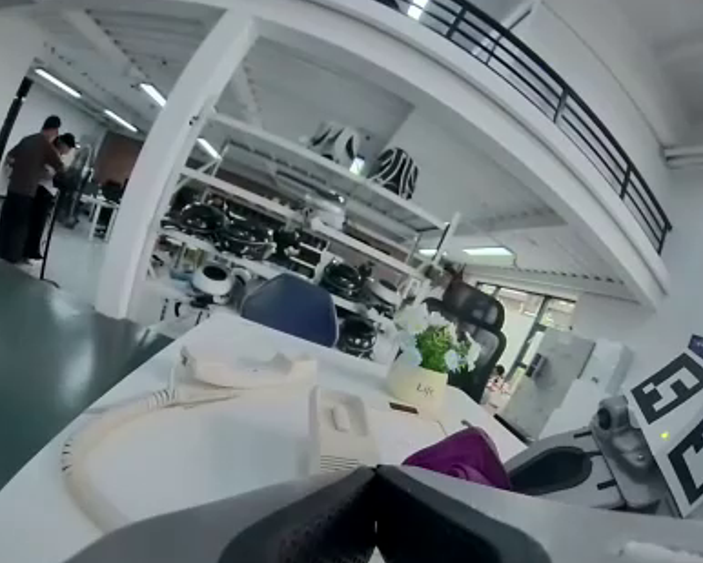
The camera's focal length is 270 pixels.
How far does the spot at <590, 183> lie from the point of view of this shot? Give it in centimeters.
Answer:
189.9 centimeters.
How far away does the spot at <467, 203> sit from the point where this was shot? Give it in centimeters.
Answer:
Depth: 348.1 centimeters.
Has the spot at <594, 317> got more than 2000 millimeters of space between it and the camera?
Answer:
yes
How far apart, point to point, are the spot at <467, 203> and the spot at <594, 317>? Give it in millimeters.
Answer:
~2543 millimeters
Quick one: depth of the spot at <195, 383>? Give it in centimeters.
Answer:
Maybe 26.7 centimeters.
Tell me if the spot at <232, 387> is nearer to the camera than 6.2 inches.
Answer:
no
